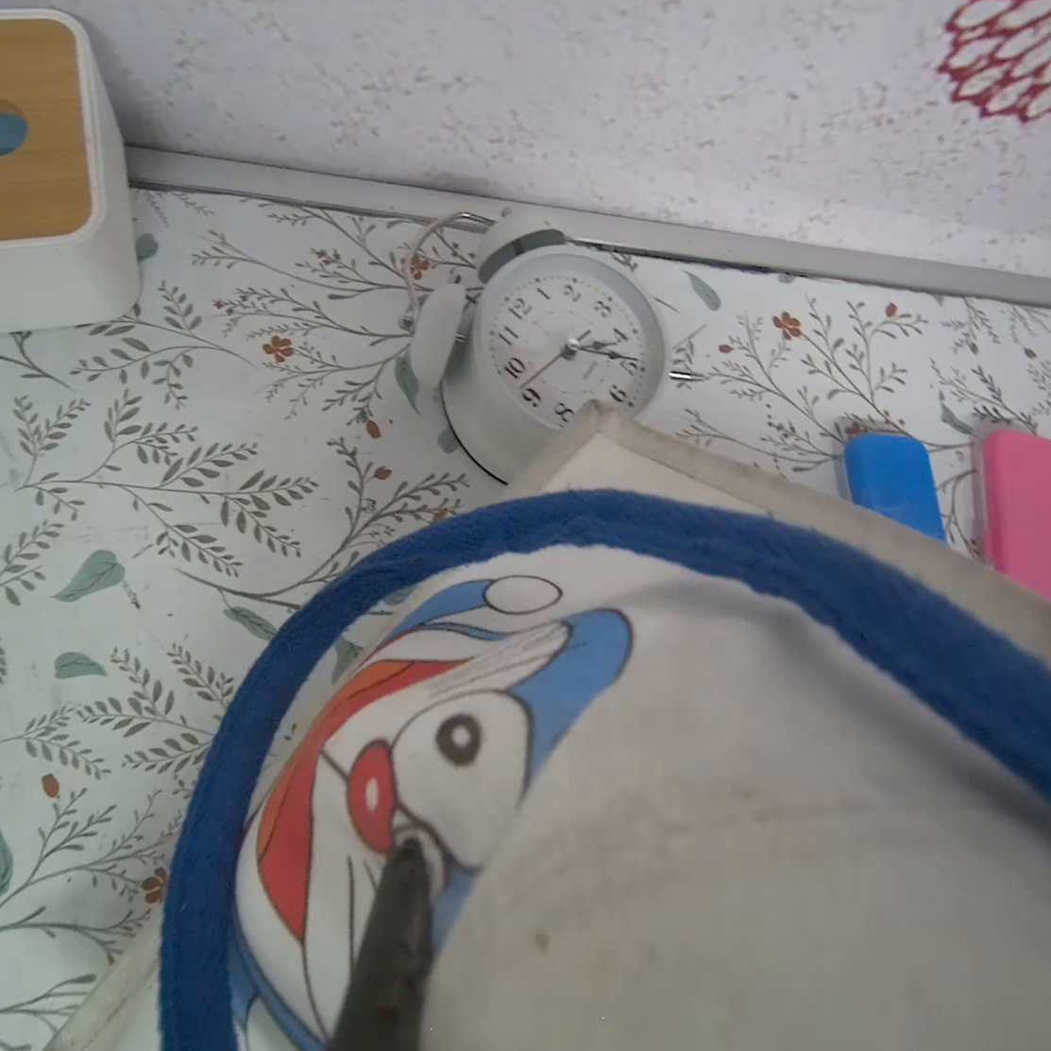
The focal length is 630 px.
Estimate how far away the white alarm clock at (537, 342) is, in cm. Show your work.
True span ≈ 11.4 cm
Edges: (448, 418), (623, 270)
Span in pixels = √((623 − 448)² + (418 − 270)²) = 229 px
Distance = focal length × true span ÷ span in pixels = 630 × 11.4 ÷ 229 = 31.4 cm
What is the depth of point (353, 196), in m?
0.388
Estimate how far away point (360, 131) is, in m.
0.365
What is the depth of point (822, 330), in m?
0.398
